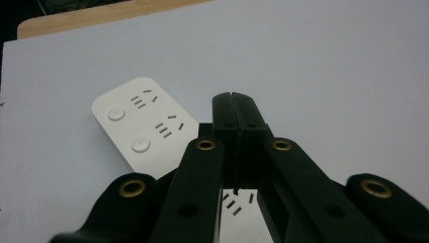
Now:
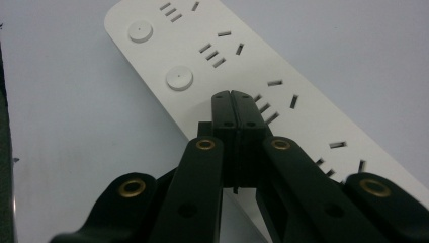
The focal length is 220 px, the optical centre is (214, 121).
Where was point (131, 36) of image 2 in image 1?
[109, 117]
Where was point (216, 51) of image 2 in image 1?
[165, 127]
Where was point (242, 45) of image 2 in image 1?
[182, 124]
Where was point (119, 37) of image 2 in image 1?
[101, 117]
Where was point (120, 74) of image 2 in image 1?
[97, 141]
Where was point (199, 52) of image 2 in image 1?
[155, 128]
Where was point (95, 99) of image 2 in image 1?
[75, 160]
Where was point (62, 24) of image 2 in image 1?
[54, 104]
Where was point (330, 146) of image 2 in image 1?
hidden
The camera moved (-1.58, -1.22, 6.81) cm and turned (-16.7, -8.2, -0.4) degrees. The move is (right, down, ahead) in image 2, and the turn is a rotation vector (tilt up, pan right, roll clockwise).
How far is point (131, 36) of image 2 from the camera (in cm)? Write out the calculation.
Same point in image 1: (109, 117)
Lens distortion: small
With the camera's turn undone = (109, 117) rotated by (16.7, 8.2, 0.4) degrees = (142, 52)
Shift in y = 52 - 36 = 16 px
Pixels from centre = 52 - 121 = -69 px
Depth = (focal length × move down - pixels from centre × move ahead) / shift = (220 × (-1.22) - (-69) × 6.81) / 16 = (-268.4 - (-469.89)) / 16 = 201.49 / 16 = 12.6 cm
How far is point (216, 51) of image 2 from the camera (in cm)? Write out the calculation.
Same point in image 1: (165, 127)
Lens distortion: small
With the camera's turn undone = (165, 127) rotated by (16.7, 8.2, 0.4) degrees = (197, 62)
Shift in x = 197 - 216 = -19 px
Pixels from centre = 197 - 214 = -17 px
Depth = (focal length × move right - pixels from centre × move ahead) / shift = (220 × (-1.58) - (-17) × 6.81) / (-19) = (-347.6 - (-115.77)) / (-19) = -231.83 / (-19) = 12.2 cm
